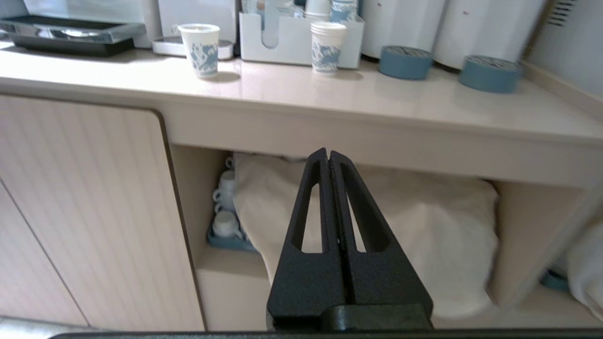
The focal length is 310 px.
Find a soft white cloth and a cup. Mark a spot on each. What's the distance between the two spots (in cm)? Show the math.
Soft white cloth: pixel (436, 207), depth ≈ 76.0 cm
Cup: pixel (199, 33), depth ≈ 55.2 cm
Difference in the image plane ≈ 62.2 cm
Depth difference = 76.0 − 55.2 = 20.8 cm
Distance = √(difference in the image plane² + depth difference²) = √(62.2² + 20.8²) = 65.6 cm
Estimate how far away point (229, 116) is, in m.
0.550
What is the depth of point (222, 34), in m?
0.769
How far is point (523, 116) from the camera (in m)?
0.554
